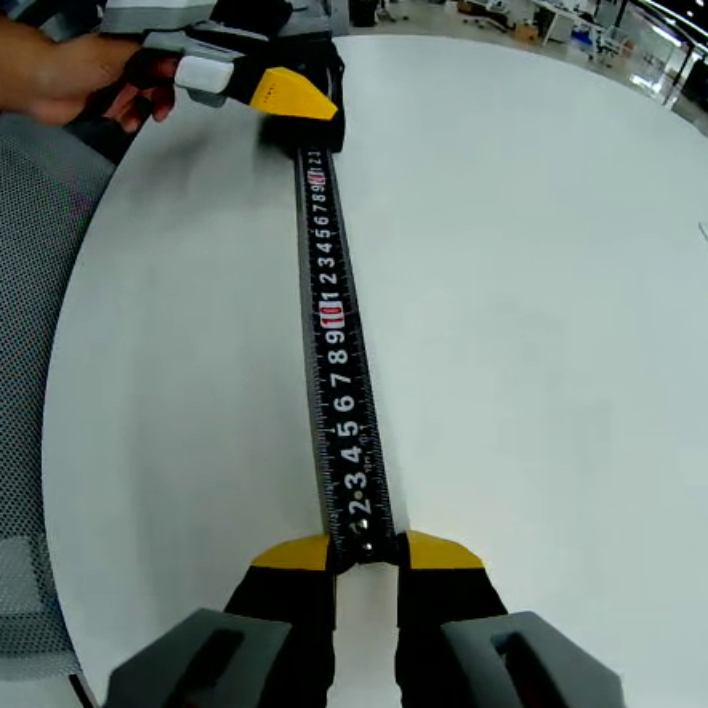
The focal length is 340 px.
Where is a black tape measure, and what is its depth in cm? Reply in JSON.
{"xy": [349, 454], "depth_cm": 11.5}
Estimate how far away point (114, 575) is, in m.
0.115
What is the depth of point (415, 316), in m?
0.155
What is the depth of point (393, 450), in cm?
13.6
